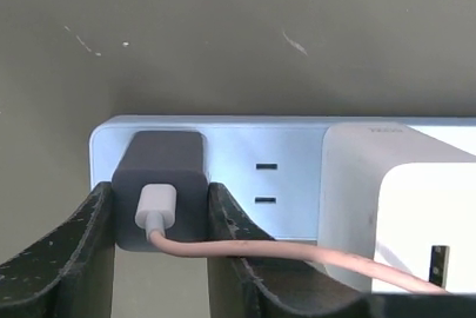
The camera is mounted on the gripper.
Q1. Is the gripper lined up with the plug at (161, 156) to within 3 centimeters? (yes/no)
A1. Yes

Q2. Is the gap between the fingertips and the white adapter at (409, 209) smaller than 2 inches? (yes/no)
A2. No

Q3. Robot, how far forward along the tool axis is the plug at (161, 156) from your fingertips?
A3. 0.2 inches

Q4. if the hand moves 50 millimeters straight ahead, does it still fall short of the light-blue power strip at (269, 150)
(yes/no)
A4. No

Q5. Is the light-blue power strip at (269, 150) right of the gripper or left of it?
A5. Right

